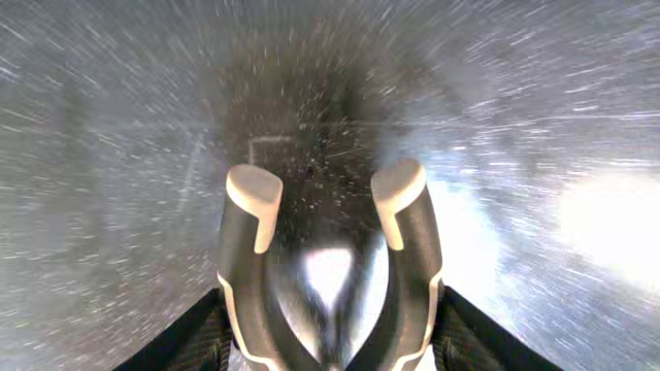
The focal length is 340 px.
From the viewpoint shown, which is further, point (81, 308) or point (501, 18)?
point (81, 308)

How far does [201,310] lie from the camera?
0.272 feet

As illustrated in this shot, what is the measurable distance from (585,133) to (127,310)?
0.619 ft

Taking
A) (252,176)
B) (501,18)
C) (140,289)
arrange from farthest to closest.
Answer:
(140,289) → (501,18) → (252,176)

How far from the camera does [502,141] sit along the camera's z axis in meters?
0.120

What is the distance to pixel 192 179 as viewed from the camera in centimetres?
12.2

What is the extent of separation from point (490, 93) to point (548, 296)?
8.7 centimetres

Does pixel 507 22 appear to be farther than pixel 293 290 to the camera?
No

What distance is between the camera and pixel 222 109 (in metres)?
0.117

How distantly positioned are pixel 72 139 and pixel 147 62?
40 millimetres

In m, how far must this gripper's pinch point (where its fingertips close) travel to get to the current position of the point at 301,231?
0.037

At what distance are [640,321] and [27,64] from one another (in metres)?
0.254

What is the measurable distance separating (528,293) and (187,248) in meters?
0.138

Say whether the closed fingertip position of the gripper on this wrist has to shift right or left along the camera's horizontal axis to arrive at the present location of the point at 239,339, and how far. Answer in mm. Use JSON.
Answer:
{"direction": "left", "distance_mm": 21}

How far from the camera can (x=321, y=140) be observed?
11.9 centimetres

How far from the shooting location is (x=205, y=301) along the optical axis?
0.289 feet

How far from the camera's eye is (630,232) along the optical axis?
129mm

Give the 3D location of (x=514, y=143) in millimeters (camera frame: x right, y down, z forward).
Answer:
(69, -15, 120)

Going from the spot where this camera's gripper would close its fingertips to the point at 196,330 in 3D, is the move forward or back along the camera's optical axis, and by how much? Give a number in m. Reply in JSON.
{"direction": "back", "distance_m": 0.021}

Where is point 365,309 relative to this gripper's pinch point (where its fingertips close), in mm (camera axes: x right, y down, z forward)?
(17, 14, 39)

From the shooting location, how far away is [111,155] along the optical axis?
12.0cm

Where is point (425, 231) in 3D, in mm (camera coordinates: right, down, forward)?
(24, 10, 77)

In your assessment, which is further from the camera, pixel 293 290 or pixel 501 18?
pixel 293 290

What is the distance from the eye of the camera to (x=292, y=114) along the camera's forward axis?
117mm

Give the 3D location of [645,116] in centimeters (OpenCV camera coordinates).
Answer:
(11.5, -2.5, 11.8)

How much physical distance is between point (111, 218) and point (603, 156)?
0.606 feet

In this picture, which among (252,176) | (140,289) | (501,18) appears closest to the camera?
(252,176)
